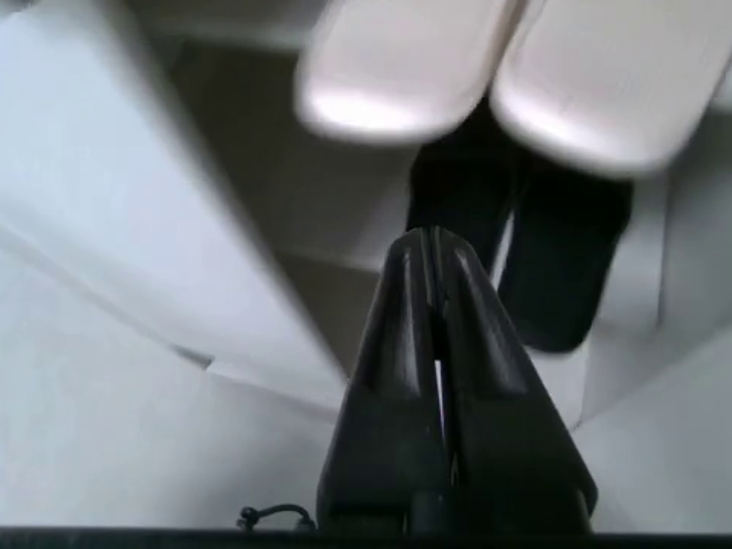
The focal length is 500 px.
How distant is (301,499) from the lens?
0.684 m

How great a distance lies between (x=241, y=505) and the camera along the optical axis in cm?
69.4

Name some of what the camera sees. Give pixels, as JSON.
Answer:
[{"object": "black slippers", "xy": [557, 250]}]

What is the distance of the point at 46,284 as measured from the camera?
36.93 inches

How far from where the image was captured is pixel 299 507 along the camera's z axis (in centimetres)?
68.3

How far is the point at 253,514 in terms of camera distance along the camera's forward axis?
0.681 meters

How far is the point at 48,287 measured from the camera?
93.3cm

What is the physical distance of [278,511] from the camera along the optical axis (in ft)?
2.242

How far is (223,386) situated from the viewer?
0.781 meters
